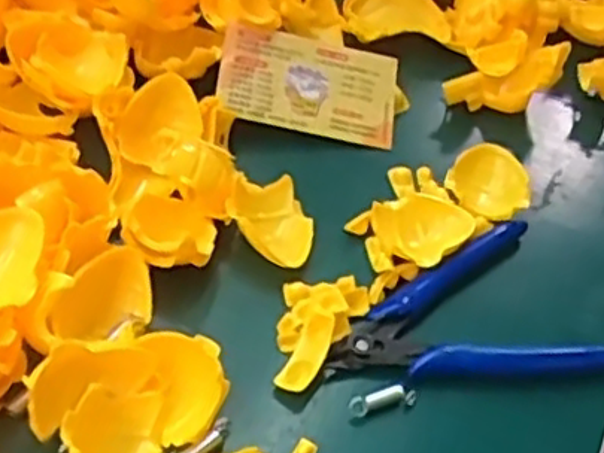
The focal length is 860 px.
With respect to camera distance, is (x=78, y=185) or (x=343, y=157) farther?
(x=343, y=157)

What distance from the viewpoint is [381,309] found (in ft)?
1.181

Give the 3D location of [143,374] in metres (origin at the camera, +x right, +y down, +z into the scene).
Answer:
(-0.058, 0.055, 0.323)

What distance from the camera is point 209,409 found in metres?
0.313

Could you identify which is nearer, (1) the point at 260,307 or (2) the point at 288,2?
(1) the point at 260,307

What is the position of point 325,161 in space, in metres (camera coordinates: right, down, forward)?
(0.012, -0.032, 0.423)

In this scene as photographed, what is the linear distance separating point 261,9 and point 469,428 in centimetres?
22.8

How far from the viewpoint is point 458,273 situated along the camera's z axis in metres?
0.371

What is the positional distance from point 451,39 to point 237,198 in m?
0.174

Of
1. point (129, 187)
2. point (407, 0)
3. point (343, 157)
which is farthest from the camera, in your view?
point (407, 0)

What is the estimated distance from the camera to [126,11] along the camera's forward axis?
16.77 inches

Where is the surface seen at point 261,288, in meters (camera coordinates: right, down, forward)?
(-0.017, 0.026, 0.371)

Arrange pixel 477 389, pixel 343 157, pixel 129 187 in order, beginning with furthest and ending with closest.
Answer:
pixel 343 157 → pixel 129 187 → pixel 477 389

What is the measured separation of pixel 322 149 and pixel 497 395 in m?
0.150

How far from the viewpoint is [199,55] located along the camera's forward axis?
0.424 m

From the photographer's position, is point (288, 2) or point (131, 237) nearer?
point (131, 237)

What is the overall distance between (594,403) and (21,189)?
248 mm

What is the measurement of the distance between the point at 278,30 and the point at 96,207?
0.472ft

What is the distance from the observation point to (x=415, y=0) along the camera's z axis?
48.9 cm

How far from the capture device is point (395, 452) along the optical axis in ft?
1.097

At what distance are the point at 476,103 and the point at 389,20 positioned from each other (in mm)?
82

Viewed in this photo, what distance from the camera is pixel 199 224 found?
0.376 metres

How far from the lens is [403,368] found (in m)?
0.338
